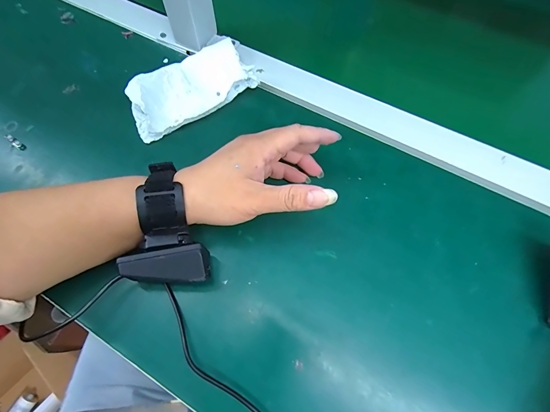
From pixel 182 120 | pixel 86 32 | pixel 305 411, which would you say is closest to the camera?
pixel 305 411

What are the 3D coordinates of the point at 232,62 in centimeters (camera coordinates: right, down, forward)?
(-4.9, -16.1, 35.1)

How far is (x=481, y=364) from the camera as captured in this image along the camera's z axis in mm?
254

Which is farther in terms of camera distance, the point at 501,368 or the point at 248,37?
the point at 248,37

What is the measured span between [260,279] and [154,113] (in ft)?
0.661

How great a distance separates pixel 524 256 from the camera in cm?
28.3

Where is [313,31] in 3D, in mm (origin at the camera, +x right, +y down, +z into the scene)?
(72, -338, 612)

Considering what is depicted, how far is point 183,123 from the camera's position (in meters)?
0.330

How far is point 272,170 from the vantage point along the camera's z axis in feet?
0.996

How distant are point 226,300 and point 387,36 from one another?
0.634 meters

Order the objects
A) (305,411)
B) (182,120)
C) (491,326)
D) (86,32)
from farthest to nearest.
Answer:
(86,32), (182,120), (491,326), (305,411)

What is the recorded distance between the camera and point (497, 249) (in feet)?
0.945

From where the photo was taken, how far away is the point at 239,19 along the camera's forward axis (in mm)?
502

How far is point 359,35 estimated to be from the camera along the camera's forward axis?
0.646m

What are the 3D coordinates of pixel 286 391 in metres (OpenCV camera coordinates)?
(0.008, 0.142, 0.241)

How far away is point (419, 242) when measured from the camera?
29.4 centimetres

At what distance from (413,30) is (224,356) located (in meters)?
0.694

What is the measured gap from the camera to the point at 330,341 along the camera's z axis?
25.8 centimetres

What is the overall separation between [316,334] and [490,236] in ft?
0.586

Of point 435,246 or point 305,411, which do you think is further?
point 435,246

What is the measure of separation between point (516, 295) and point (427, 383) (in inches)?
4.14

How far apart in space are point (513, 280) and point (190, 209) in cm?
27.3

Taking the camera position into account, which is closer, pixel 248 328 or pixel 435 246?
pixel 248 328
